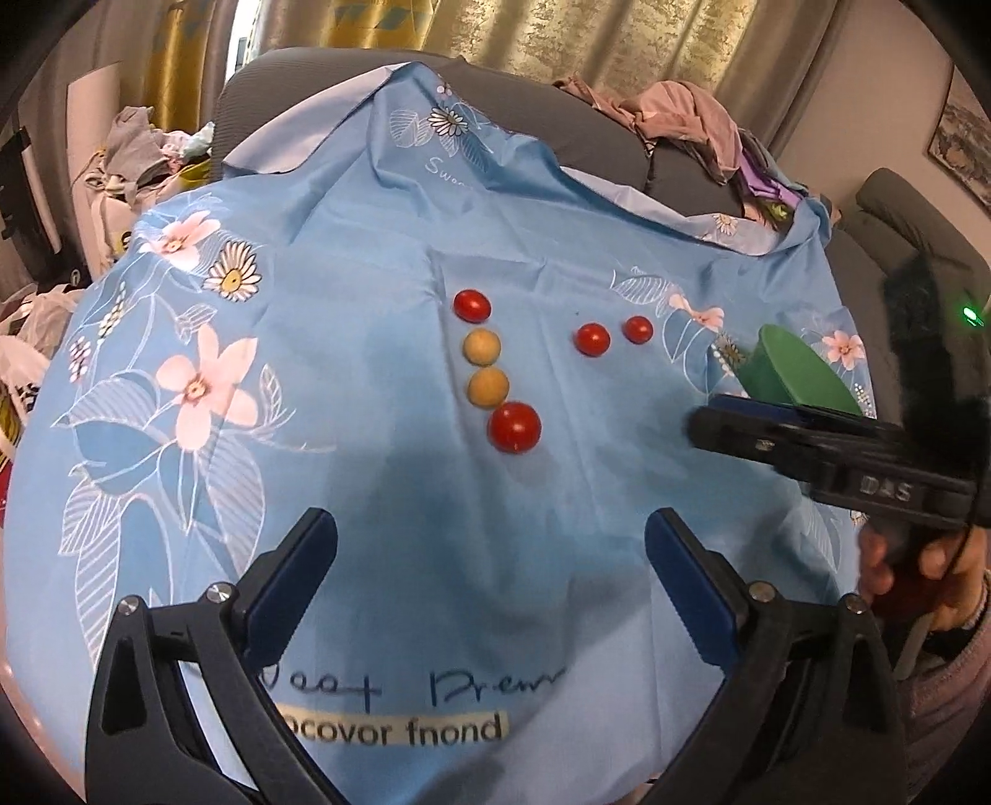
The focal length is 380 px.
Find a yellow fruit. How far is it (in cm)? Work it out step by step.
Position in the image: (490, 384)
Edges: (481, 407), (495, 367)
Apparent span = √((495 - 481)² + (407 - 367)²) = 42 px
True span ≈ 2.7 cm
Depth = focal length · true span / apparent span = 380 · 2.7 / 42 = 24.4 cm
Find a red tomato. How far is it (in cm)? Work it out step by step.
Position in the image: (514, 423)
Edges: (489, 424), (540, 430)
Apparent span = √((540 - 489)² + (430 - 424)²) = 51 px
True span ≈ 3.1 cm
Depth = focal length · true span / apparent span = 380 · 3.1 / 51 = 23.1 cm
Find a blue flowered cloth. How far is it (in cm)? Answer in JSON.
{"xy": [490, 641], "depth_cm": 14.6}
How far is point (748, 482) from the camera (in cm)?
25.5
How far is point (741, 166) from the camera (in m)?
0.572
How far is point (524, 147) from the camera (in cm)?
47.2
